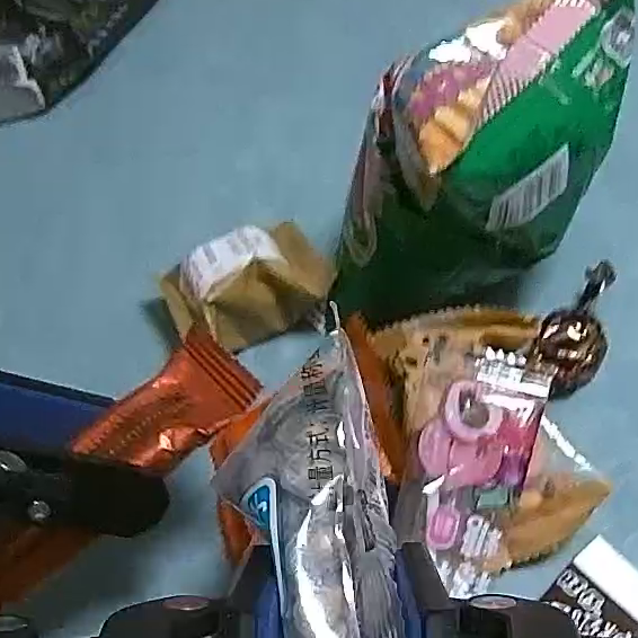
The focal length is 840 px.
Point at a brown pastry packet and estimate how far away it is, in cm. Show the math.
Pixel: (253, 281)
Endpoints: (173, 319), (318, 253)
Apparent size = √((318 - 173)² + (319 - 253)²) = 159 px
Actual size ≈ 5.7 cm
Depth = focal length × actual size / apparent size = 840 × 5.7 / 159 = 30.1 cm
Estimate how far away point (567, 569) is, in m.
0.220
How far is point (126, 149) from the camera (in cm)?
41.7
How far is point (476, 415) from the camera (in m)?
0.220
